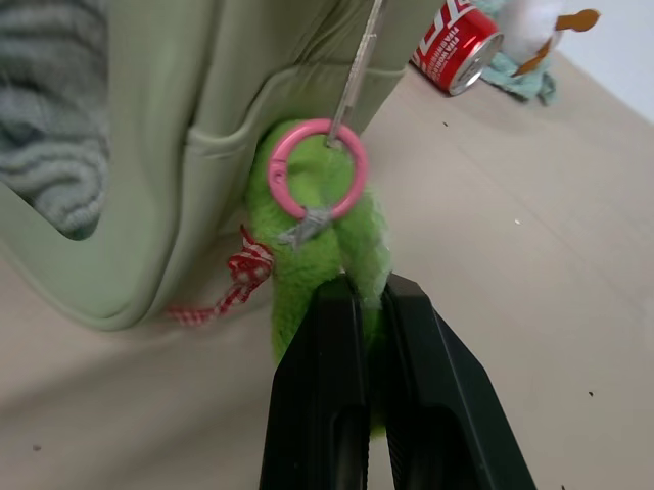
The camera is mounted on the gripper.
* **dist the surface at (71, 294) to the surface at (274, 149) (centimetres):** 8
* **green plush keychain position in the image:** (318, 254)
